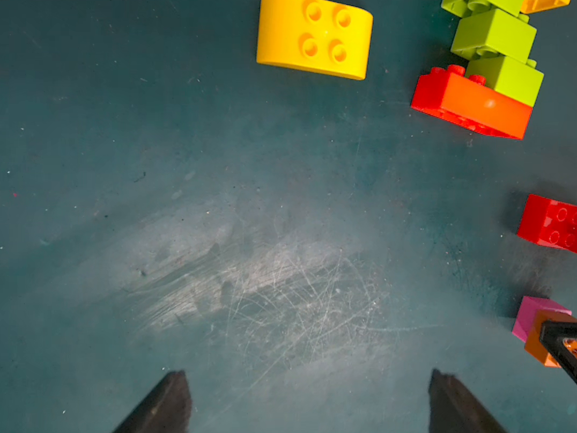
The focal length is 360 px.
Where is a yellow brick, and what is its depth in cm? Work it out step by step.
Location: (312, 34)
Edge pixels: (259, 25), (369, 43)
Size in the image = sqrt((369 - 259)^2 + (43 - 25)^2) = 111 px
Real size ≈ 5.9 cm
Depth = focal length * real size / size in the image = 360 * 5.9 / 111 = 19.1 cm
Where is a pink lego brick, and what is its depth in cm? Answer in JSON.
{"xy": [534, 304], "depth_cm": 28.4}
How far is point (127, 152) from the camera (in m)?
0.188
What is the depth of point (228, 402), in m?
0.235
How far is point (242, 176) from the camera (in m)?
0.208
